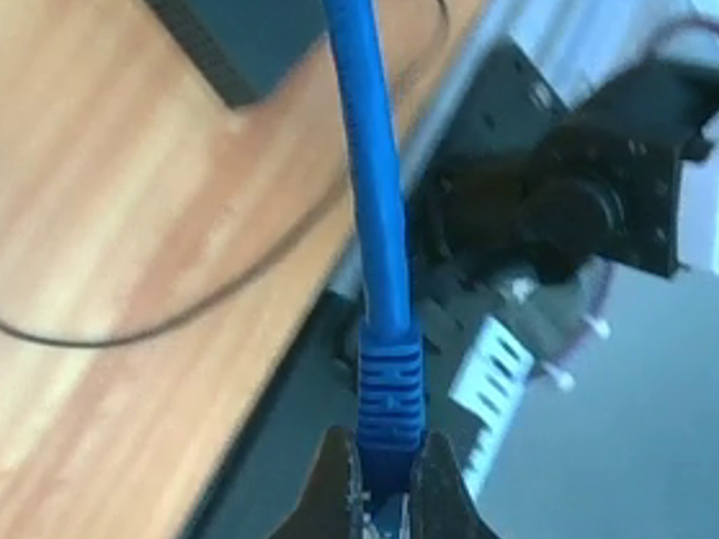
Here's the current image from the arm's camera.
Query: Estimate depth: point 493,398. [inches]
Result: 20.4 inches
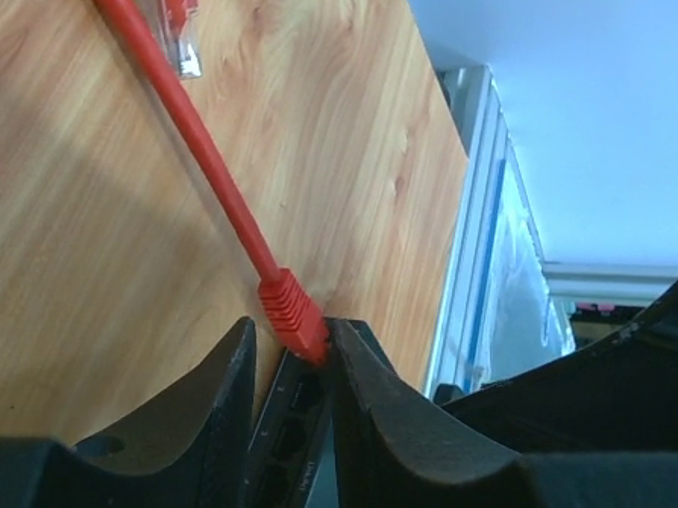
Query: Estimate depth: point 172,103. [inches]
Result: 5.2 inches
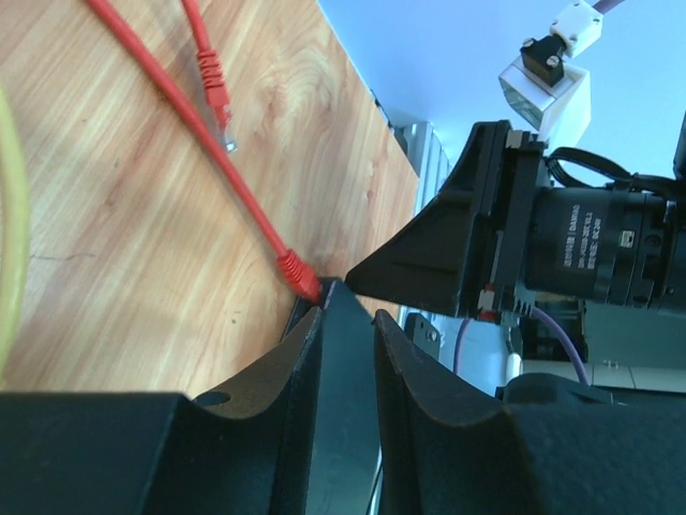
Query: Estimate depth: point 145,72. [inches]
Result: 6.6 inches
